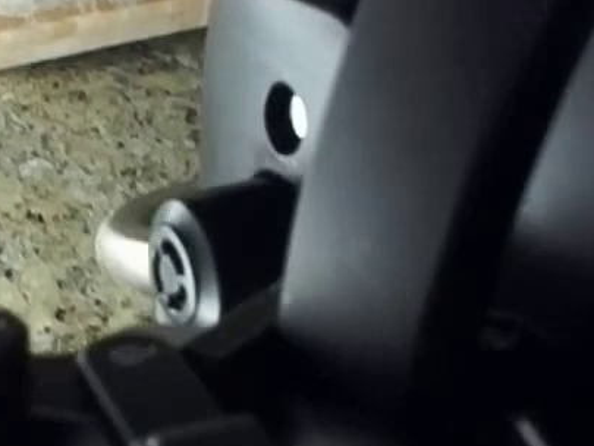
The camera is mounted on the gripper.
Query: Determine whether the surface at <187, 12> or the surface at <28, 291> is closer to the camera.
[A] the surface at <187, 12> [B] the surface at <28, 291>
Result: [B]
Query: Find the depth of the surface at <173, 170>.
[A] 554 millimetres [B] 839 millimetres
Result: [A]
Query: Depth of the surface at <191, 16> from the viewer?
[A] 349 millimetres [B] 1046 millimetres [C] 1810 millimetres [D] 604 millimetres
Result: [D]
